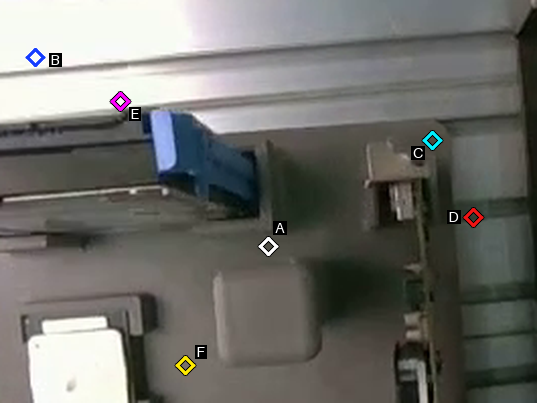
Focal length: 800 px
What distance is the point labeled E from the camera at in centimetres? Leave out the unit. 40
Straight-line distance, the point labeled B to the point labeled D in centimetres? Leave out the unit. 22
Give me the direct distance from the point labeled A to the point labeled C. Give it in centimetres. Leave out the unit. 9
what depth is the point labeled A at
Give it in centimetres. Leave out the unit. 37
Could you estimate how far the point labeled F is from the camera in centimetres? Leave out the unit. 38
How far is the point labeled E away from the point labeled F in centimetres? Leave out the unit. 13
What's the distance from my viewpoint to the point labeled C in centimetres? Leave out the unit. 37
